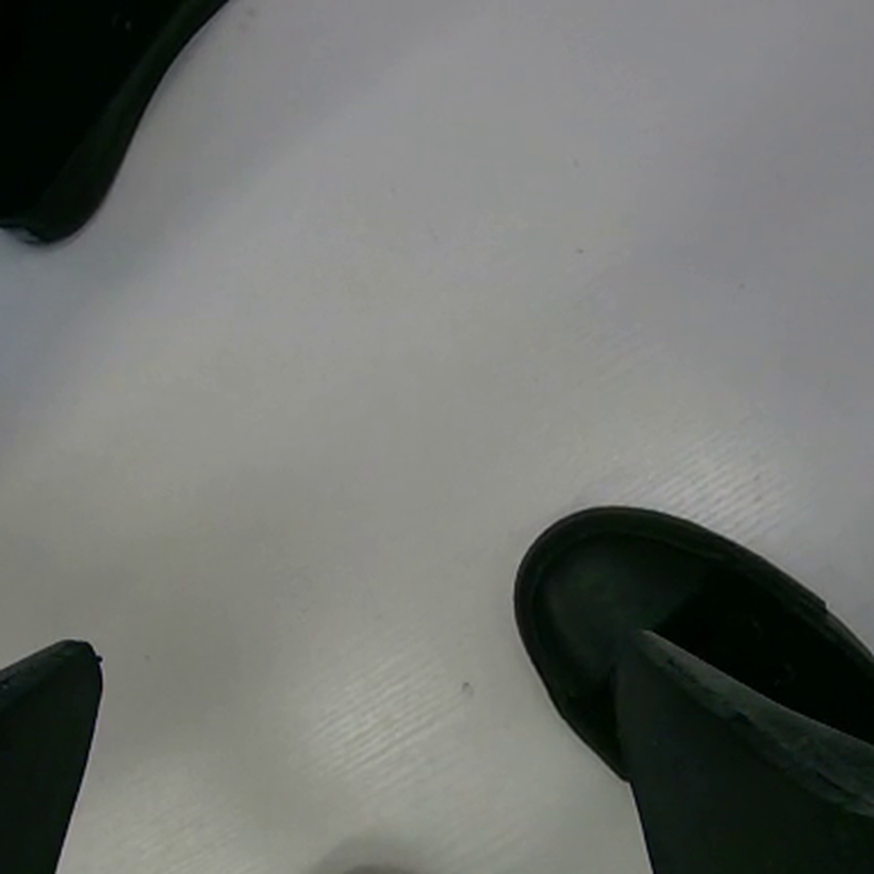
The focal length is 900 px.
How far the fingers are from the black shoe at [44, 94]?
35.6 centimetres
